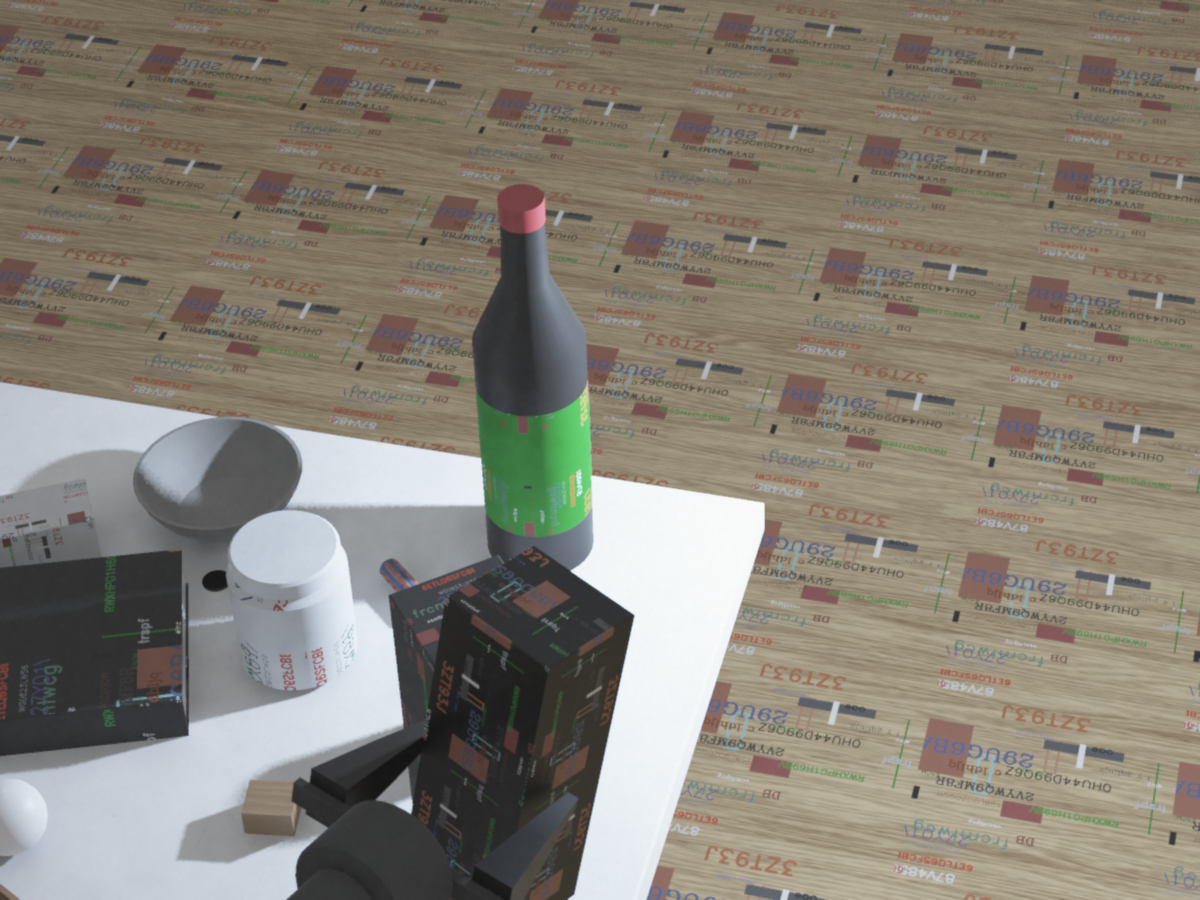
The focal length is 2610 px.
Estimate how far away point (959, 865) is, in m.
2.50
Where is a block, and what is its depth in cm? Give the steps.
Location: (270, 809)
Endpoints: (269, 834), (272, 781)
Size in pixels = √((272 - 269)² + (834 - 781)²) = 53 px
Actual size ≈ 3.4 cm
Distance from the camera = focal length × actual size / size in pixels = 2610 × 3.4 / 53 = 167.4 cm
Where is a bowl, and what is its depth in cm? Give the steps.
Location: (217, 476)
Endpoints: (149, 514), (288, 435)
Size in pixels = √((288 - 149)² + (514 - 435)²) = 160 px
Actual size ≈ 11.5 cm
Distance from the camera = focal length × actual size / size in pixels = 2610 × 11.5 / 160 = 187.6 cm
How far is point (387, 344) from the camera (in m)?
3.11
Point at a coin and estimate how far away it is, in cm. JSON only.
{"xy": [215, 581], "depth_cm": 183.7}
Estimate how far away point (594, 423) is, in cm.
299.2
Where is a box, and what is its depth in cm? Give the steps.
Location: (520, 713)
Endpoints: (429, 701), (607, 739)
Size in pixels = √((607 - 429)² + (739 - 701)²) = 182 px
Actual size ≈ 9.2 cm
Distance from the camera = focal length × actual size / size in pixels = 2610 × 9.2 / 182 = 131.9 cm
